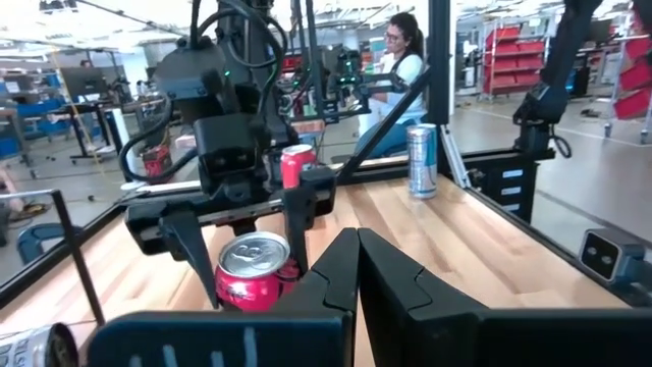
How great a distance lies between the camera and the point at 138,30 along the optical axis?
436.6 cm

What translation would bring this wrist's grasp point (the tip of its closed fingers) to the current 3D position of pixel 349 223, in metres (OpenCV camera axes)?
(0.027, 0.045, 0.457)

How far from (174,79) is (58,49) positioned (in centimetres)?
538.0

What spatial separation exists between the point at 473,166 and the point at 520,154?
0.122 meters

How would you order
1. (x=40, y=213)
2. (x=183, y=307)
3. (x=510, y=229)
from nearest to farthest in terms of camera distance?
(x=183, y=307) < (x=510, y=229) < (x=40, y=213)

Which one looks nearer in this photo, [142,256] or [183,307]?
[183,307]

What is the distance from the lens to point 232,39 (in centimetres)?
43.0

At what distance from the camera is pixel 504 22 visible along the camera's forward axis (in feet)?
14.614

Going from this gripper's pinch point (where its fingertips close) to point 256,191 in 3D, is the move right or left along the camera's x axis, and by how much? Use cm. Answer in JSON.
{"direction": "left", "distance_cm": 7.6}

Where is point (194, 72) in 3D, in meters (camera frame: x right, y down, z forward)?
(-0.117, -0.099, 0.286)

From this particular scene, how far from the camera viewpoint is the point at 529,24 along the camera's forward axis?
450.6cm

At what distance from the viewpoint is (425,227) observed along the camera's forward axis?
0.527m

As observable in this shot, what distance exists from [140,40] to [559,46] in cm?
510.6

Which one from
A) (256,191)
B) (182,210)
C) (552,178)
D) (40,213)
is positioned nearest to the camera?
(182,210)

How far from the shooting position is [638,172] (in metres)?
2.820

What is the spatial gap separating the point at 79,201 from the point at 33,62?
229.9 cm

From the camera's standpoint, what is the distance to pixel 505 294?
36.2 centimetres

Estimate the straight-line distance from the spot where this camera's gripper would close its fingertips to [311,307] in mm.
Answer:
53

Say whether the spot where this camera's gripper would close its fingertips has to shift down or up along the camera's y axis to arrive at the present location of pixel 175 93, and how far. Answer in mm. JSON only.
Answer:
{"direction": "up", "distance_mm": 100}

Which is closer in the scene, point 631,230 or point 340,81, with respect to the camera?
point 340,81

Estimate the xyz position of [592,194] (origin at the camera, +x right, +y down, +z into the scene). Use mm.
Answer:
(2043, 60, 2523)

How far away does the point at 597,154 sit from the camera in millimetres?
3380

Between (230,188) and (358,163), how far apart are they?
481 millimetres

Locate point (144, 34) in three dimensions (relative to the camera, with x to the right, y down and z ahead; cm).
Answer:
(-248.8, -205.7, 441.8)

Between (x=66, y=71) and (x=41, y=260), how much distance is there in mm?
4655

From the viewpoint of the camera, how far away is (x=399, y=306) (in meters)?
0.063

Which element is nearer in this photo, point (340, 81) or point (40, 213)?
point (340, 81)
